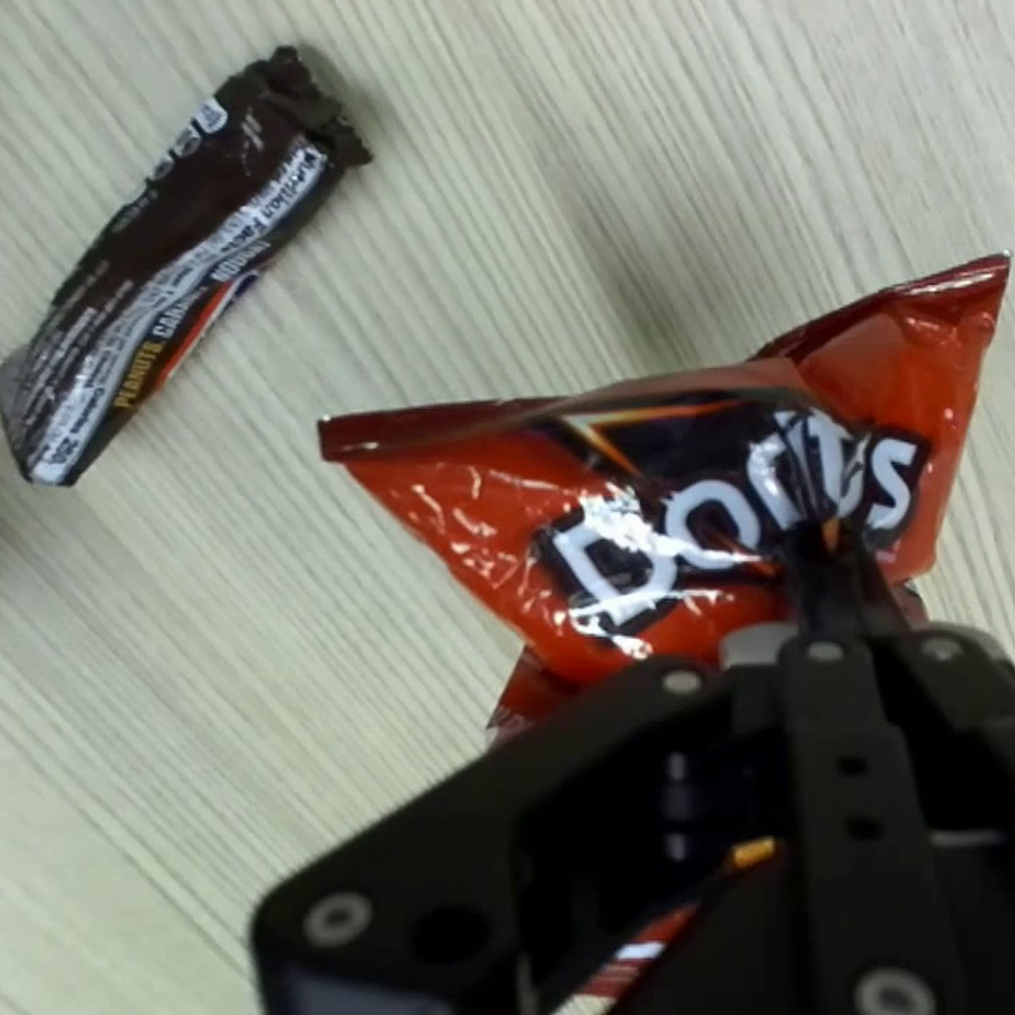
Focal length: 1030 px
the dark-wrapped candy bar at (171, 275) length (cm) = 11.8
